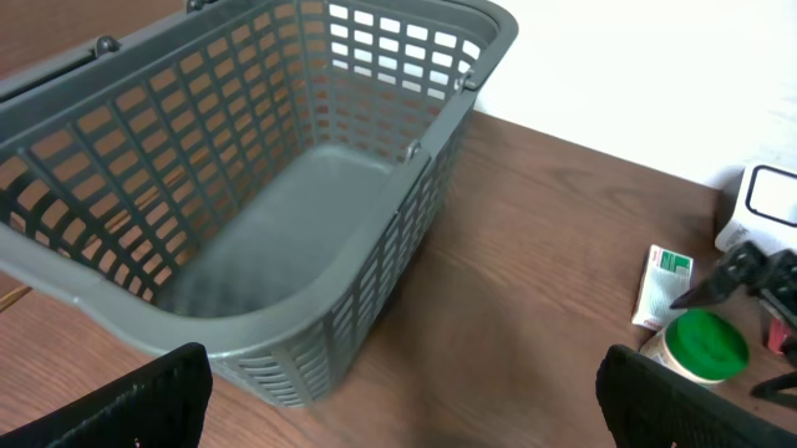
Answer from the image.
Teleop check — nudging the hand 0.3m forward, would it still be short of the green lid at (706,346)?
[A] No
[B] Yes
A
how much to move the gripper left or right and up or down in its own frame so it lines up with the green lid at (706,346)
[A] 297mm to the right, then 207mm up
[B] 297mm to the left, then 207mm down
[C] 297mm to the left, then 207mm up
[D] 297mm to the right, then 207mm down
D
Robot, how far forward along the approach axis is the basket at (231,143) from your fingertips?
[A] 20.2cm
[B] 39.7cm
B
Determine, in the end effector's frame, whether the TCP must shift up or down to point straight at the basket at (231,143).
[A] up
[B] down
B
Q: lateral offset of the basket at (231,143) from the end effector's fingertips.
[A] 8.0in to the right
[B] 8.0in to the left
B
